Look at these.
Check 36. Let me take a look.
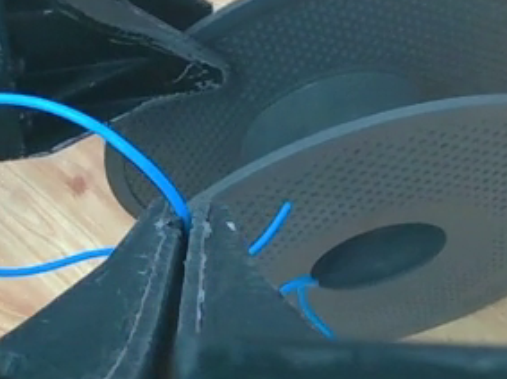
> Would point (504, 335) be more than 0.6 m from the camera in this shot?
no
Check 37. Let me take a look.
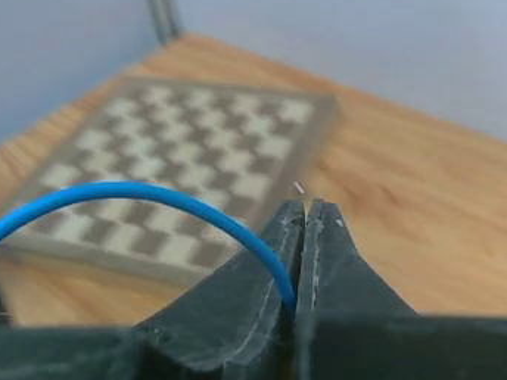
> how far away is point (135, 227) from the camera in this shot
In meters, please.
Point (135, 227) lies at roughly 0.611 m from the camera.
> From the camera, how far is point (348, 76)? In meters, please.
The distance from the camera to point (348, 76) is 0.756 m.
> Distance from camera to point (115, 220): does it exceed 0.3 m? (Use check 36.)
yes
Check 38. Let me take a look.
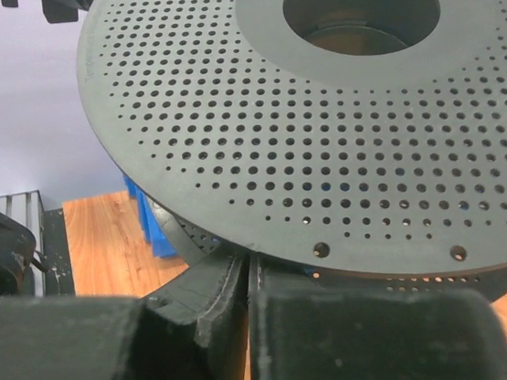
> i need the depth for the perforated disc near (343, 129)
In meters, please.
The distance from the camera to the perforated disc near (343, 129) is 0.112 m.
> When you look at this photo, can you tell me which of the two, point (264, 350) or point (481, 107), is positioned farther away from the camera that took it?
Out of point (264, 350) and point (481, 107), the one further from the camera is point (481, 107).
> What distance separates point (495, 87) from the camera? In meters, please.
In camera coordinates, point (495, 87) has a depth of 0.115 m.
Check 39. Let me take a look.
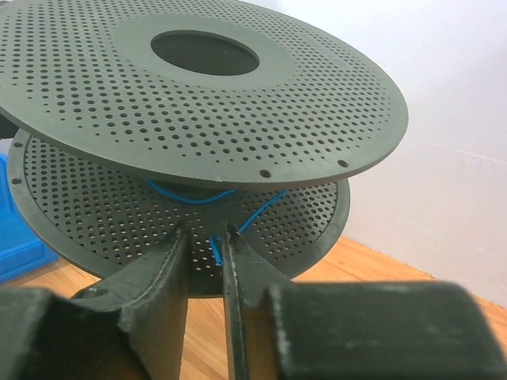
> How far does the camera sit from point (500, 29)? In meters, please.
Looking through the camera, point (500, 29) is about 0.526 m away.
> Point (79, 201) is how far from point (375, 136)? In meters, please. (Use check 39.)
The estimated distance from point (79, 201) to point (375, 136) is 0.133 m.
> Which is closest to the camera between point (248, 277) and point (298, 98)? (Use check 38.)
Comparing point (248, 277) and point (298, 98), the smaller distance from the camera belongs to point (248, 277).
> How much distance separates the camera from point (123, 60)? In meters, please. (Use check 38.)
Along the camera's viewing axis, point (123, 60) is 0.131 m out.
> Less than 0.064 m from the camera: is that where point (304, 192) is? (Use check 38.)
no
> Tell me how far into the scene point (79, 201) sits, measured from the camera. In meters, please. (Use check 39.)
Relative to the camera, point (79, 201) sits at a depth of 0.154 m.
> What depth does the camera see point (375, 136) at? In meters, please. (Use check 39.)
The range from the camera to point (375, 136) is 0.137 m.
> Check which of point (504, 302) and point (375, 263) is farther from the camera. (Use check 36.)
Between point (504, 302) and point (375, 263), the one lying at greater depth is point (504, 302).
